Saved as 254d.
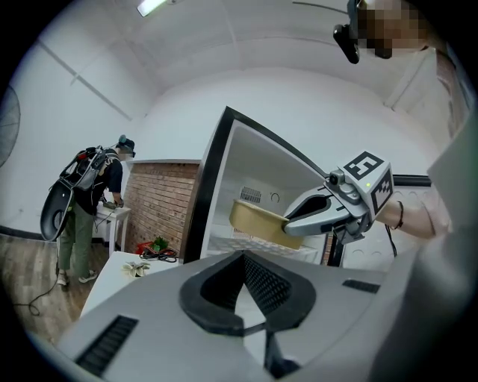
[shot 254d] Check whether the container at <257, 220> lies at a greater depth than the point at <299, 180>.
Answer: No
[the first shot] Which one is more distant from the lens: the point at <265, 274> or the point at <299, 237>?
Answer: The point at <299, 237>
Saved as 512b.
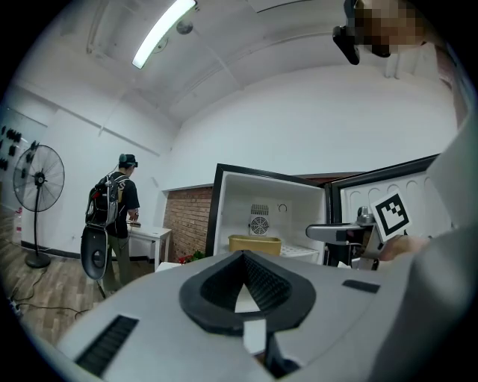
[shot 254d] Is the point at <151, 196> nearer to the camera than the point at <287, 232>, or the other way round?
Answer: The point at <287, 232>
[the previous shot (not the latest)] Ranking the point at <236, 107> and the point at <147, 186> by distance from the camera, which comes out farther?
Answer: The point at <147, 186>
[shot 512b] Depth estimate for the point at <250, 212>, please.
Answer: Around 521 mm
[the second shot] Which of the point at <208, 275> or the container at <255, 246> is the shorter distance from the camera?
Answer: The point at <208, 275>
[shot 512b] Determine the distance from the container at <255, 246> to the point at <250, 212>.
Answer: Around 229 mm
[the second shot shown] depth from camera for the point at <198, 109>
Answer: Around 1953 mm
